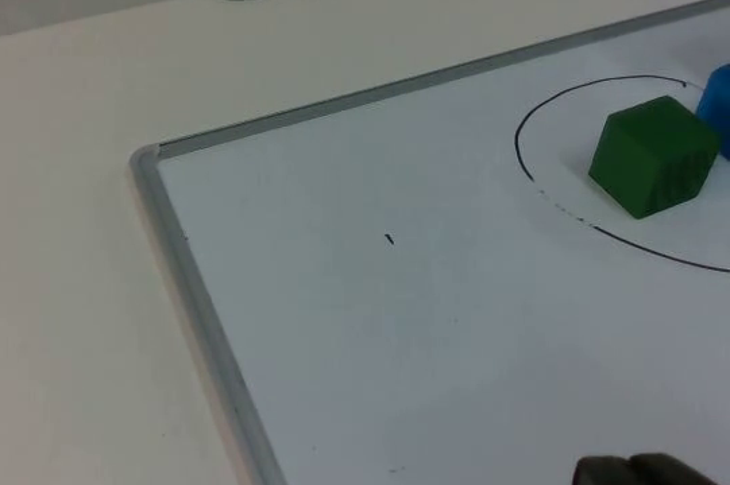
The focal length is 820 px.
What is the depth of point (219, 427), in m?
0.436
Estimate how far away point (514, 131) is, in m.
0.597
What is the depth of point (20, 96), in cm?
63.8
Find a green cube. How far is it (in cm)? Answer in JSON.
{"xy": [657, 156], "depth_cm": 50.2}
